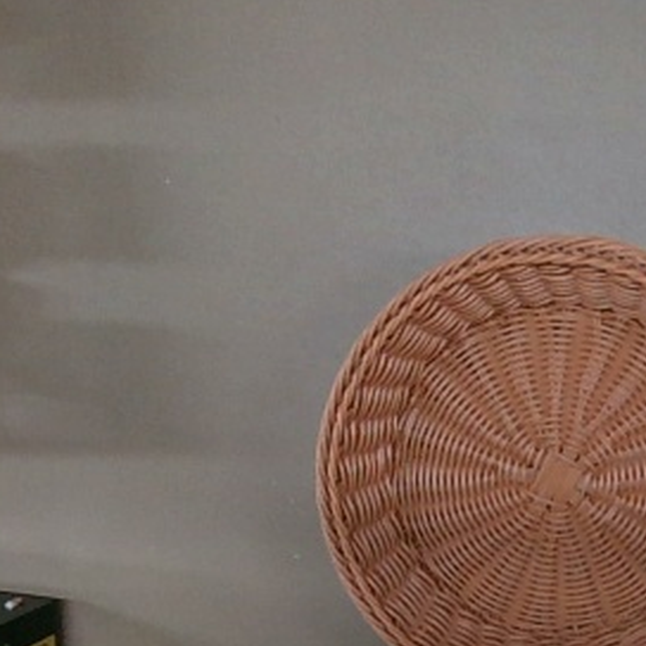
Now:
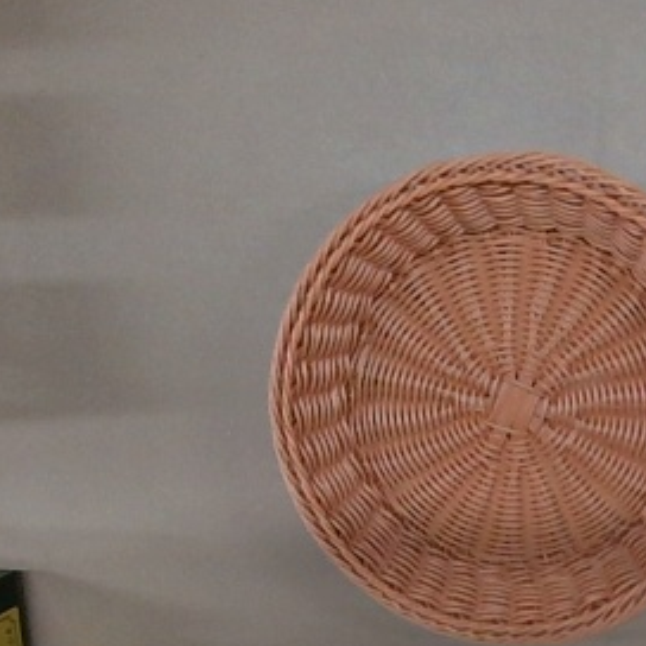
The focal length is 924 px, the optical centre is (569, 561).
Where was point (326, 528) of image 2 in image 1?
[361, 585]
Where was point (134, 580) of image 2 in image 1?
[169, 617]
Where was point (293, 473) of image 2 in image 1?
[333, 529]
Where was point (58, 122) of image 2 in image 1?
[135, 173]
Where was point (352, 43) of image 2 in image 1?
[425, 116]
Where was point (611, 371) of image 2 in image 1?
out of view
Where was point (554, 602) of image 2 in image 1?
out of view
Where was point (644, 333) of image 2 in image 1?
out of view
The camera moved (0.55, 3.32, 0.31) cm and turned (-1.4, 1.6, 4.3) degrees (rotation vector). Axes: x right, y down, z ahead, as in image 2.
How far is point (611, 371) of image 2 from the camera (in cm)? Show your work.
Same point in image 1: out of view, so can't triangulate
Estimated depth ≈ 58.6 cm
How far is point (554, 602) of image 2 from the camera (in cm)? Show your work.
Same point in image 1: out of view, so can't triangulate
Estimated depth ≈ 60.3 cm
